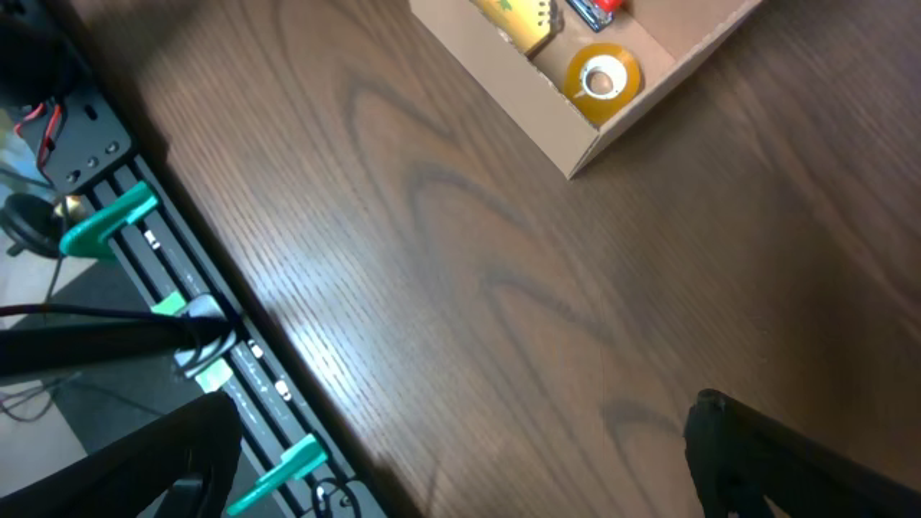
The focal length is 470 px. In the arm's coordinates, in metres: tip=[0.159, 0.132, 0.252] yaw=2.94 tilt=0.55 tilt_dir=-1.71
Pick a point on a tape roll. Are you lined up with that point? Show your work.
Tape roll: pixel (602, 84)
Going straight down, the gripper lands at: (470, 345)
Gap right in the image: about 0.102 m
Gap up in the image: about 0.205 m
Image right, in the arm's axes = (cos(yaw), sin(yaw)) = (cos(2.94), sin(2.94)) = (-0.980, 0.200)
Image up, in the arm's axes = (-sin(yaw), cos(yaw)) = (-0.200, -0.980)
Move = gap right * image right + gap up * image up = 0.102 * (-0.980, 0.200) + 0.205 * (-0.200, -0.980) = (-0.141, -0.180) m
Target = tip + move = (0.159, 0.132) + (-0.141, -0.180) = (0.018, -0.048) m
Length of the move = sqrt((-0.141)^2 + (-0.180)^2) = 0.229 m
Lined up (within 0.02 m)? 0.229 >= 0.02, so no
